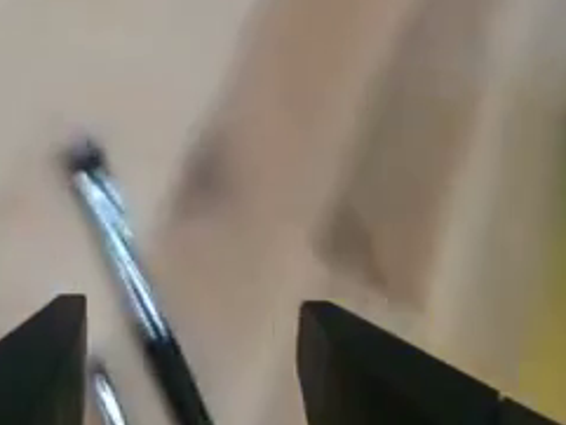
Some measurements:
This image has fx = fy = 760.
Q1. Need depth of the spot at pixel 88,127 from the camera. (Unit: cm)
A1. around 19.8 centimetres

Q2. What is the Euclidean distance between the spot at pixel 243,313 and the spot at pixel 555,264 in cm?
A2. around 10.7 centimetres

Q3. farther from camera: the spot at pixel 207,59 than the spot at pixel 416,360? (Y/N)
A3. Y

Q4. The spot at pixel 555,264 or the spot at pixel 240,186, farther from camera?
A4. the spot at pixel 555,264

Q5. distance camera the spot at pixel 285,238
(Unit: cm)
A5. around 21.9 centimetres

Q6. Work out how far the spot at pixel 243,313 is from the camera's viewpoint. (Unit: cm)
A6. around 20.9 centimetres

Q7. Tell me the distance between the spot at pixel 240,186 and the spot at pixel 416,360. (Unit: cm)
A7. around 13.1 centimetres

